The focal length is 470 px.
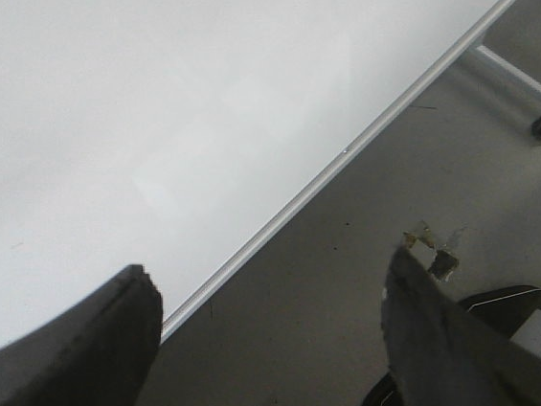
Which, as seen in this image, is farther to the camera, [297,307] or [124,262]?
[297,307]

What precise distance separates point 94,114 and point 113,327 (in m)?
0.26

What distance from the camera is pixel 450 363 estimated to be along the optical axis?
0.08 metres

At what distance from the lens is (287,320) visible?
1101 mm

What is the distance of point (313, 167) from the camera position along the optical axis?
1.522 ft

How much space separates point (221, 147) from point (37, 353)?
0.32 meters

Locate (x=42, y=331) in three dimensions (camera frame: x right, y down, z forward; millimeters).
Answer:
(-40, 22, 83)

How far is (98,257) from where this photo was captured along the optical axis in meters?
0.37

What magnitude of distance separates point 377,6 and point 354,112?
0.321 ft

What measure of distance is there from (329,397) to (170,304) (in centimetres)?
72.1

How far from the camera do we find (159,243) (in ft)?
1.31

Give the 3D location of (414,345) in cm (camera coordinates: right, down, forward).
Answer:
(3.0, 2.9, 9.9)

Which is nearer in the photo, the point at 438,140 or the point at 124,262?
the point at 124,262

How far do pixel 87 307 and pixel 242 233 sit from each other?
359 mm

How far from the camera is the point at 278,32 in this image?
37.2cm

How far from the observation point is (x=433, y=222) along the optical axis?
3.714ft

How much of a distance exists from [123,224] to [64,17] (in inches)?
6.14

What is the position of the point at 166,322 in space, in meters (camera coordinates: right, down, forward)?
(-0.098, 0.111, 0.444)

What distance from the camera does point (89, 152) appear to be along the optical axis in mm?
331

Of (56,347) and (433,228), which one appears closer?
(56,347)

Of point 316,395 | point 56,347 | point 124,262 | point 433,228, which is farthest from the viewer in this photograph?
point 433,228

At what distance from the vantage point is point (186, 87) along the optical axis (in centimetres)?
34.9

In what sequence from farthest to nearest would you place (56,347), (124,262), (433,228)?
(433,228)
(124,262)
(56,347)
